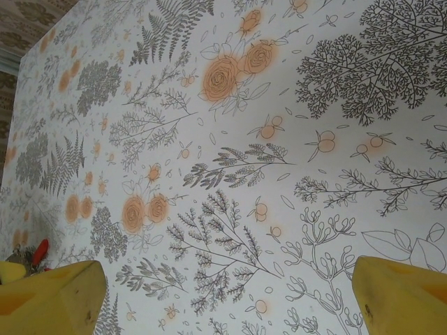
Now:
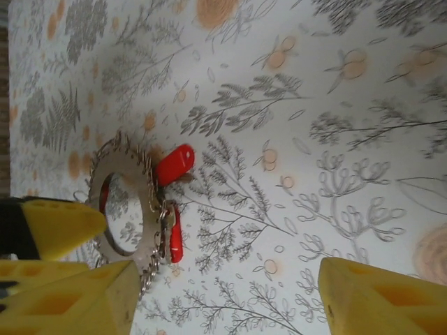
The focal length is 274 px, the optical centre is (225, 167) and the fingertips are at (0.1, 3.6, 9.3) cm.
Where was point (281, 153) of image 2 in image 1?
[271, 207]
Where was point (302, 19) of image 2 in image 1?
[287, 104]
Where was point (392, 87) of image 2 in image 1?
[354, 161]
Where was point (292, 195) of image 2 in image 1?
[279, 242]
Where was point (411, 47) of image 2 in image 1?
[366, 133]
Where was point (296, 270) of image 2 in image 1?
[283, 309]
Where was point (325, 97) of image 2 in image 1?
[305, 164]
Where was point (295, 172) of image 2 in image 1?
[282, 223]
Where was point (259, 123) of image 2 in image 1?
[252, 182]
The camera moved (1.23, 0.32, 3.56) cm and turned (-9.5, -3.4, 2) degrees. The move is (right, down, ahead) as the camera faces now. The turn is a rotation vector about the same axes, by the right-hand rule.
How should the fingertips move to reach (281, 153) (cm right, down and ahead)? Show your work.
In image 1: (271, 207)
Lens distortion: small
Corrected for the turn = (271, 207) rotated by (9.5, 3.4, -2) degrees = (288, 160)
Disparity in x = 288 - 281 = 7 px, too small to triangulate
Depth by eye ≈ 16.7 cm
Right of the camera = (x - centre x) * depth / focal length = (281 - 225) * 16.7 / 274 = 3.4 cm
Down from the camera = (y - centre y) * depth / focal length = (153 - 167) * 16.7 / 274 = -0.9 cm
Offset = (right, down, depth) - fingertips = (3.4, -0.9, 16.7) - (0.1, 3.6, 9.3) = (3.3, -4.5, 7.4) cm
Between the fingers? no
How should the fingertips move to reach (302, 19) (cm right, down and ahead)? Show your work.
In image 1: (287, 104)
Lens distortion: small
Corrected for the turn = (287, 104) rotated by (9.5, 3.4, -2) degrees = (305, 50)
Disparity in y = 50 - 19 = 31 px
Pixels from centre = 50 - 167 = -117 px
Depth = (focal length * move down - pixels from centre * move ahead) / disparity = (274 * 0.32 - (-117) * 3.56) / 31 = (87.68 - (-416.52)) / 31 = 504.2 / 31 = 16.3 cm
Right of the camera ≈ 4.7 cm
Down from the camera ≈ -8.9 cm
Offset = (right, down, depth) - fingertips = (4.7, -8.9, 16.3) - (0.1, 3.6, 9.3) = (4.6, -12.5, 7.0) cm
Between the fingers? no
